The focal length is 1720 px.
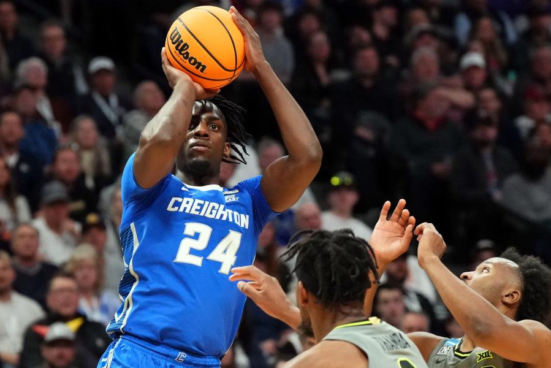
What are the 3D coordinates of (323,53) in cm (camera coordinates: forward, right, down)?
(2033, 56, -154)

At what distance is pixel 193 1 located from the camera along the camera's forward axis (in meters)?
20.3

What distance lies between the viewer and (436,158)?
19.1 meters

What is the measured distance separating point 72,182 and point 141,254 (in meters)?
8.78

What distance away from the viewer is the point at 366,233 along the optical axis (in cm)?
1705

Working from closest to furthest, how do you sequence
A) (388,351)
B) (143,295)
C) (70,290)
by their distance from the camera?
1. (388,351)
2. (143,295)
3. (70,290)

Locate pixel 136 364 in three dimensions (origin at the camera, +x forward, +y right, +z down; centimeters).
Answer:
(716, -58, 75)

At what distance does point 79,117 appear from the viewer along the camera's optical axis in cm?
1685

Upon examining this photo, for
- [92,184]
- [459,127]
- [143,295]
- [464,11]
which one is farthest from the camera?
[464,11]

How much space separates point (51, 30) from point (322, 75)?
356 cm

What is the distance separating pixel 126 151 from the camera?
16.9m

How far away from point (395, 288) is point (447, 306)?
25.0 feet

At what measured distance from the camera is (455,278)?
282 inches

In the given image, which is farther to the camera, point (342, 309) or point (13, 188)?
point (13, 188)

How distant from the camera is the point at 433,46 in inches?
865

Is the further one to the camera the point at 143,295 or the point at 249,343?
the point at 249,343

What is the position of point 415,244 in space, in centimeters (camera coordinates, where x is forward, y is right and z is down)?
(1803, 147, 63)

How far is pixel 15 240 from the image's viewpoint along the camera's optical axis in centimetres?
1435

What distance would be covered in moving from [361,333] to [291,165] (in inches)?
70.2

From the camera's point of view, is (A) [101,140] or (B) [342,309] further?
(A) [101,140]

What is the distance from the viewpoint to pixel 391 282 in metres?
15.6

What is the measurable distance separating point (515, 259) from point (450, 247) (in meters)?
10.4

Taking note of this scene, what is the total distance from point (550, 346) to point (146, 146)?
76.9 inches
